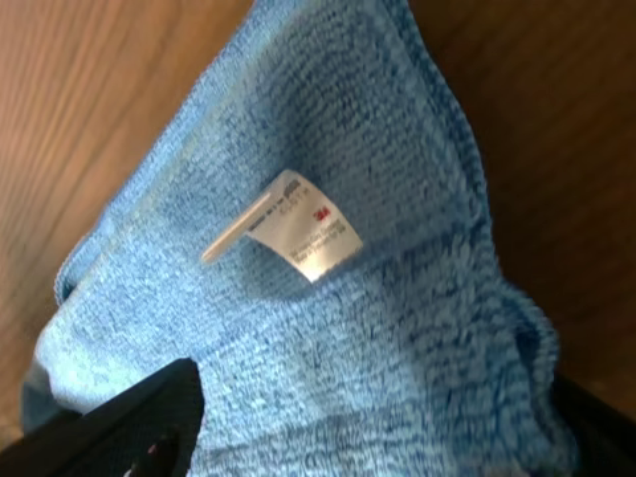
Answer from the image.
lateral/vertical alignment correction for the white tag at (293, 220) The offset is 0.016 m left and 0.030 m up.
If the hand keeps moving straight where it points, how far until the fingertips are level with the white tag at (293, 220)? Something like 0.027 m.
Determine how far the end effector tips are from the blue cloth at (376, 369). The gap is 0.010 m.
